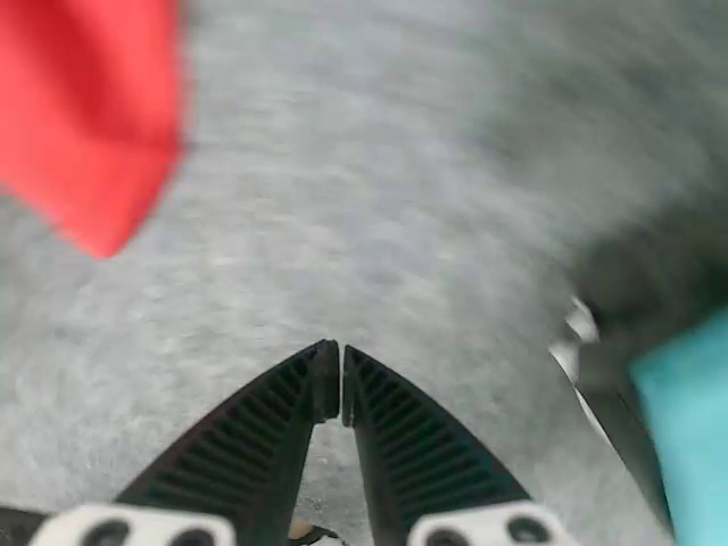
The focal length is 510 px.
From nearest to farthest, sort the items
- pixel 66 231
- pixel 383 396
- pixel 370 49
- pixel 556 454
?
pixel 383 396, pixel 370 49, pixel 66 231, pixel 556 454

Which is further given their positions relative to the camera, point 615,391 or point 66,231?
point 66,231

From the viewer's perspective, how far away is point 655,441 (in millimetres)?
162

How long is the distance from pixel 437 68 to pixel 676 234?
0.308ft

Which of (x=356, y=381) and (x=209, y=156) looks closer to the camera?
(x=356, y=381)

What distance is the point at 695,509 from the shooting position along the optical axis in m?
0.17

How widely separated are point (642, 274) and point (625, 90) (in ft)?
0.20

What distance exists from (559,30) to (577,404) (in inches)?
6.08

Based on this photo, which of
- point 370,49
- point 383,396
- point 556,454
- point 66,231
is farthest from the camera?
point 556,454

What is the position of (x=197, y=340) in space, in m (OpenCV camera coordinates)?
(-0.076, 0.029, 0.220)

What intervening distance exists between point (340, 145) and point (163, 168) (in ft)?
0.21

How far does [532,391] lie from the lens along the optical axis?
0.23 metres

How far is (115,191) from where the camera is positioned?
0.19 m

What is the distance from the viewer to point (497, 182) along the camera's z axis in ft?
0.60

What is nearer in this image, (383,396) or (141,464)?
(383,396)

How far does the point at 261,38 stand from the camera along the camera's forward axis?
16.3 cm

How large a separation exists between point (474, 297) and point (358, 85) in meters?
0.09

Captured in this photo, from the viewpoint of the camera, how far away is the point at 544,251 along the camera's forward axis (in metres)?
0.19

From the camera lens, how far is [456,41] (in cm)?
16.1

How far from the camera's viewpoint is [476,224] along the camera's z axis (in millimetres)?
190

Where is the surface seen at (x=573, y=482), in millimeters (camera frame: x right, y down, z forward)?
(98, 103, 253)

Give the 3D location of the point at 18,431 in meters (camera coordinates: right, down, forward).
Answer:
(-0.173, 0.077, 0.249)

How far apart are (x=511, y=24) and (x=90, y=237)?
16.8 cm
